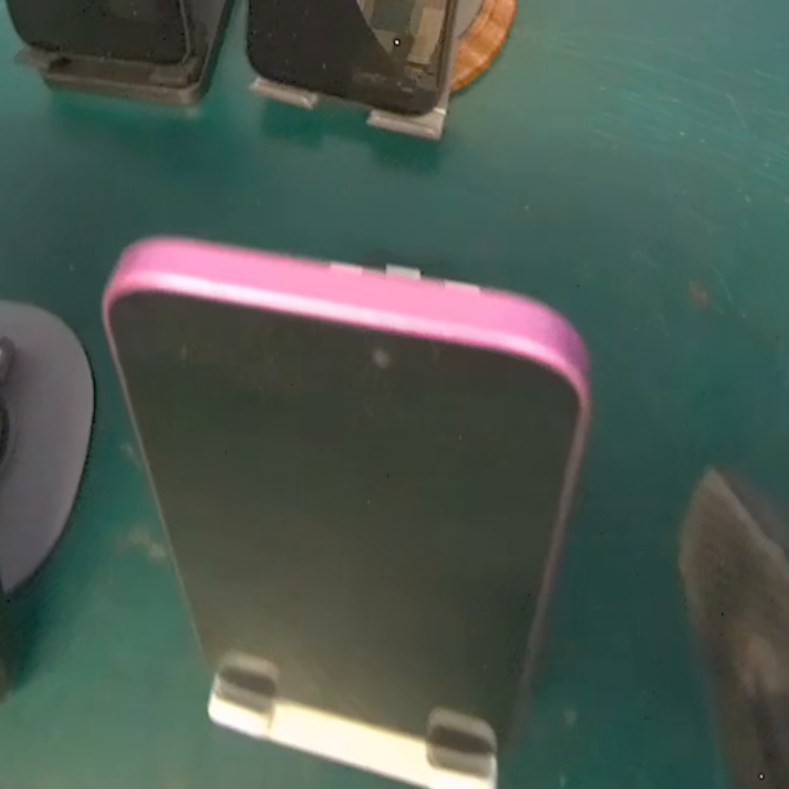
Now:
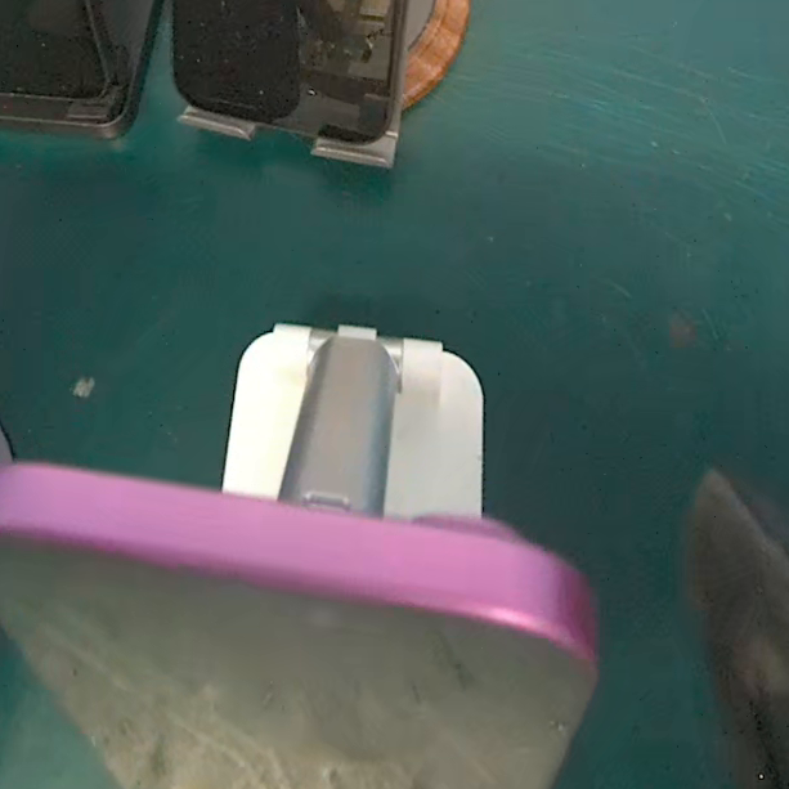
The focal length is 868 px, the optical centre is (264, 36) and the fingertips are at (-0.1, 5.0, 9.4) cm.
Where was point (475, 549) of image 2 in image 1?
[508, 307]
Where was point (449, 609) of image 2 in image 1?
[482, 341]
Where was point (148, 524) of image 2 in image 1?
[251, 282]
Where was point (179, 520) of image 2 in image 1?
[274, 280]
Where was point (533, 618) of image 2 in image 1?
[546, 350]
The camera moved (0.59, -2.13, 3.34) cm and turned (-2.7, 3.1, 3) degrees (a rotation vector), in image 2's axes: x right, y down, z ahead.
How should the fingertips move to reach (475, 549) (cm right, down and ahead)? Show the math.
In image 1: (508, 307)
Lens distortion: small
Corrected for the turn = (508, 307) rotated by (2.7, -3.1, -3) degrees = (468, 248)
Parallax in y = 248 - 549 = -301 px
Pixels from centre = 248 - 36 = 212 px
Depth = (focal length · move down - pixels from centre · move ahead) / parallax = (868 · (-2.13) - 212 · 3.34) / (-301) = (-1848.84 - 708.08) / (-301) = -2556.92 / (-301) = 8.5 cm
Right of the camera ≈ 2.1 cm
Down from the camera ≈ 4.7 cm
Offset = (right, down, depth) - fingertips = (2.1, 4.7, 8.5) - (-0.1, 5.0, 9.4) = (2.2, -0.3, -0.9) cm
Would the fingertips close on that exact spot? maybe
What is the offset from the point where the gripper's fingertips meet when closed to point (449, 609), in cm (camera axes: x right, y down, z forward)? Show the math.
In image 1: (482, 341)
Lens distortion: small
Corrected for the turn = (482, 341) rotated by (2.7, -3.1, -3) degrees = (444, 282)
Parallax in y = 282 - 609 = -327 px
Pixels from centre = 282 - 36 = 246 px
Depth = (focal length · move down - pixels from centre · move ahead) / parallax = (868 · (-2.13) - 246 · 3.34) / (-327) = (-1848.84 - 821.64) / (-327) = -2670.48 / (-327) = 8.2 cm
Right of the camera ≈ 1.7 cm
Down from the camera ≈ 5.1 cm
Offset = (right, down, depth) - fingertips = (1.7, 5.1, 8.2) - (-0.1, 5.0, 9.4) = (1.8, 0.1, -1.2) cm
Would the fingertips close on that exact spot? yes
